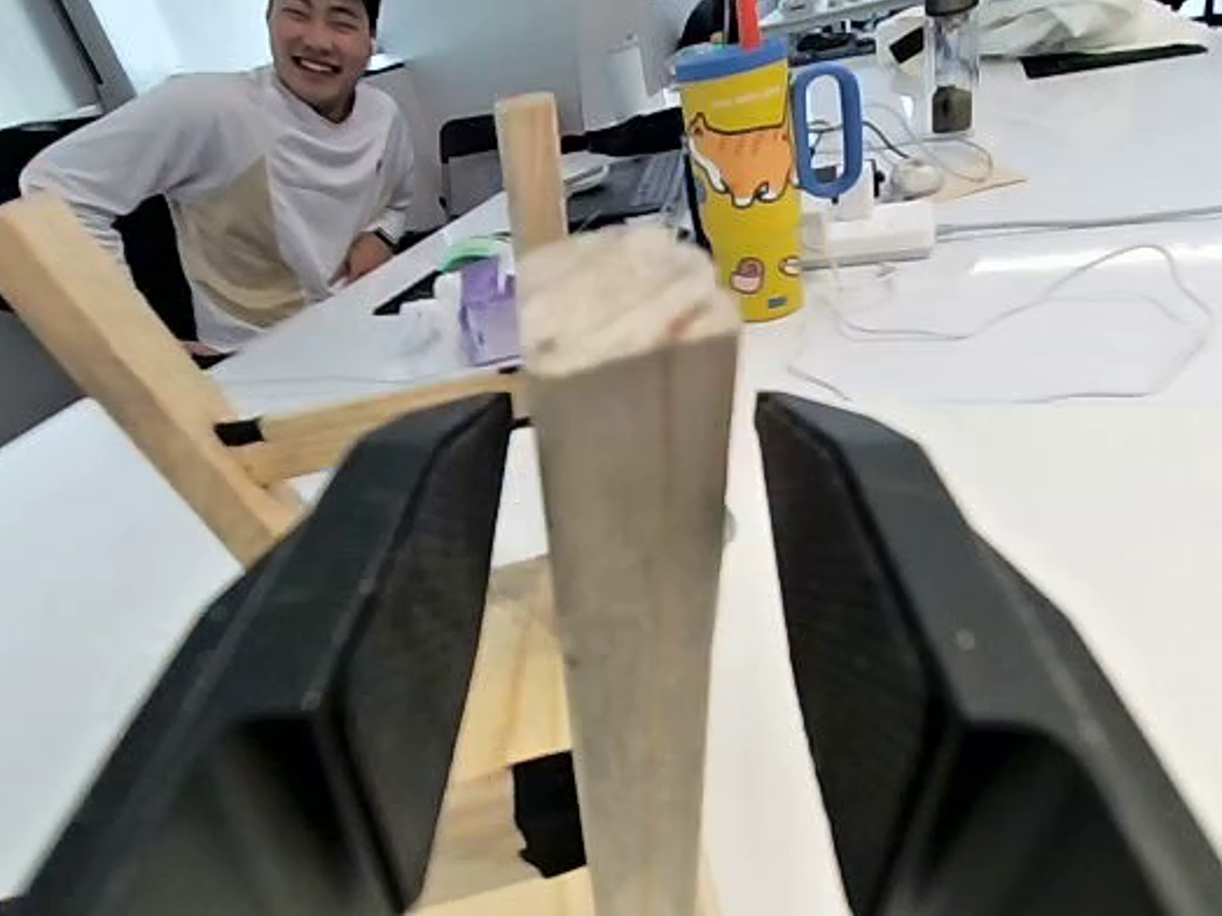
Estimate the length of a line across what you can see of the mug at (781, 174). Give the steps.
Real size ≈ 20.2 cm
Edge pixels: (764, 48), (799, 307)
Size in the image = √((799 − 764)² + (307 − 48)²) = 261 px
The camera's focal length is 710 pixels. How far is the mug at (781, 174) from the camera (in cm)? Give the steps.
Depth = focal length × real size / size in the image = 710 × 20.2 / 261 = 55.0 cm
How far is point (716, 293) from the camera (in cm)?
9.0
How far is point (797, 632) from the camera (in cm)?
8.4
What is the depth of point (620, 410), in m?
0.09
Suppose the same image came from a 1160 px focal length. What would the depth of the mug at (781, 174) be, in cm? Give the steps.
Depth = focal length × real size / size in the image = 1160 × 20.2 / 261 = 89.8 cm
